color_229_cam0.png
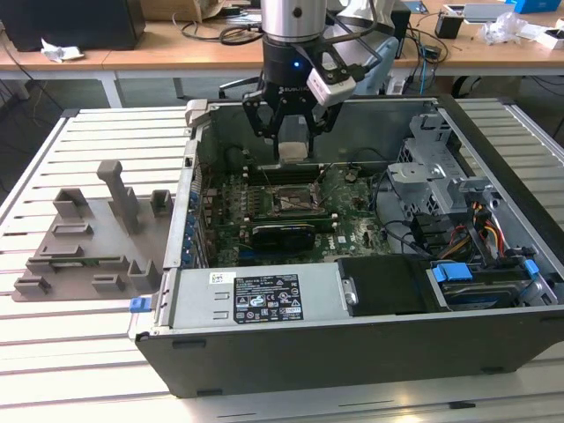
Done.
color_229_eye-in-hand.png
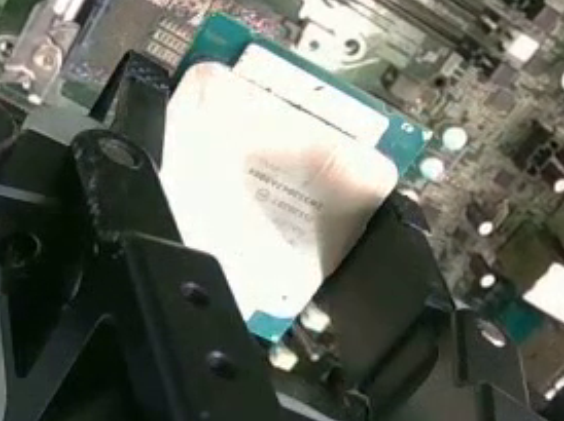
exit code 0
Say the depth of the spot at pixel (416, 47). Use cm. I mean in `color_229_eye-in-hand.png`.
26.7 centimeters

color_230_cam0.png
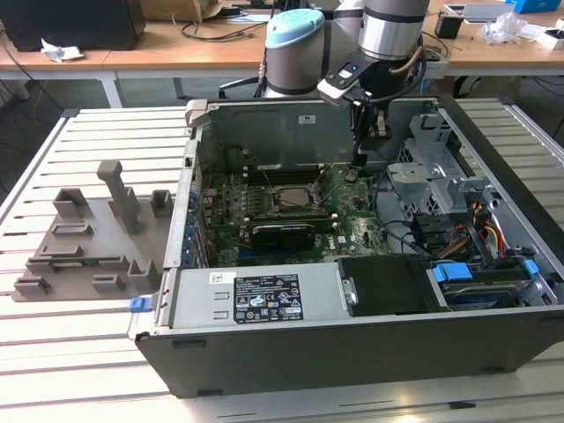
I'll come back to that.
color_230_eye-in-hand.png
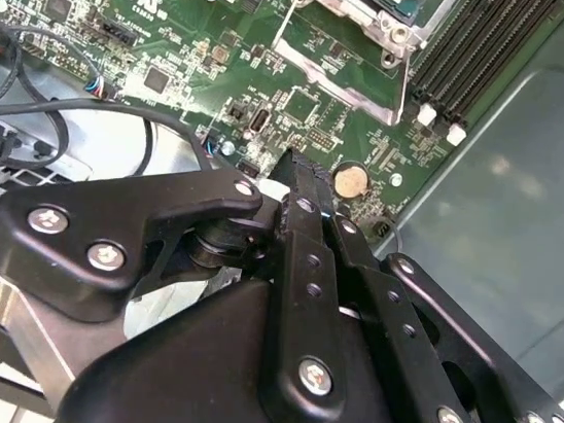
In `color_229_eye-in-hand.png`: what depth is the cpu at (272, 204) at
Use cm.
15.0 centimeters

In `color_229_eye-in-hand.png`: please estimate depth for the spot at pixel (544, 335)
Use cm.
30.3 centimeters

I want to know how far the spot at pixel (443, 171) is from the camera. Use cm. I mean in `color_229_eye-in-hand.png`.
28.9 centimeters

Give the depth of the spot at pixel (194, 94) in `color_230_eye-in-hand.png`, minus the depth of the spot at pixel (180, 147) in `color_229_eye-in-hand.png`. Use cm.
8.0 centimeters

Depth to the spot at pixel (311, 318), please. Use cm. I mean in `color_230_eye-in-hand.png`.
7.8 centimeters

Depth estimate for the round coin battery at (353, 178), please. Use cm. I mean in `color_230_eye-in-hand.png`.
24.0 centimeters

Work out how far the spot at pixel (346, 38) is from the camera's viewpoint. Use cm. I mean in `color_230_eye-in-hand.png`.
20.9 centimeters

